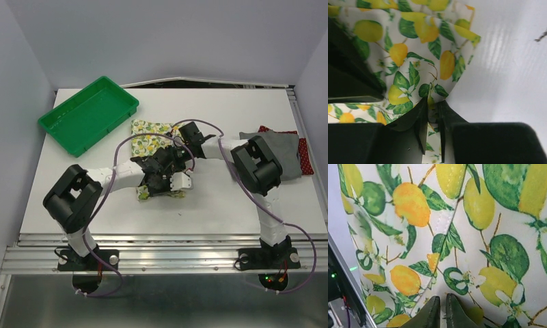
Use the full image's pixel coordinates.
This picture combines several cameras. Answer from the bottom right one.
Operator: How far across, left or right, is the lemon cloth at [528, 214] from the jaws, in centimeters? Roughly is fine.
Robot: 3 to the right
